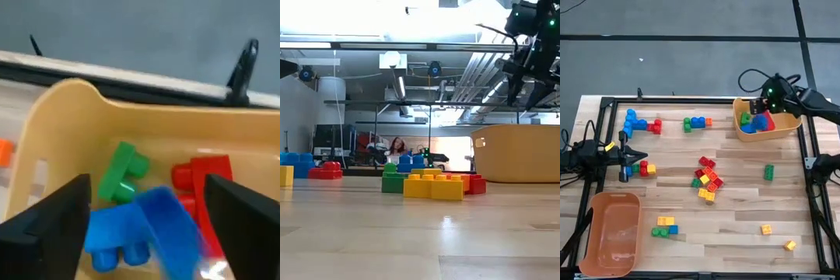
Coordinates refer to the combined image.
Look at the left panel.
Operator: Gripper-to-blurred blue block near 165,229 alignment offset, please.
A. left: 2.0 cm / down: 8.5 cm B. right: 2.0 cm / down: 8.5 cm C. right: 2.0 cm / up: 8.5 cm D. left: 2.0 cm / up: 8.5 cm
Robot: B. right: 2.0 cm / down: 8.5 cm
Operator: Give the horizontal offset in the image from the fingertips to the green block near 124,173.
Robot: left: 1.4 cm
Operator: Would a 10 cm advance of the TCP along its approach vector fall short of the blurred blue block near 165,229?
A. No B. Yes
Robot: A. No
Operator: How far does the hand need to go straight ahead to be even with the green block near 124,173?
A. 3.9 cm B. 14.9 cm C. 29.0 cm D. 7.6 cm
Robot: B. 14.9 cm
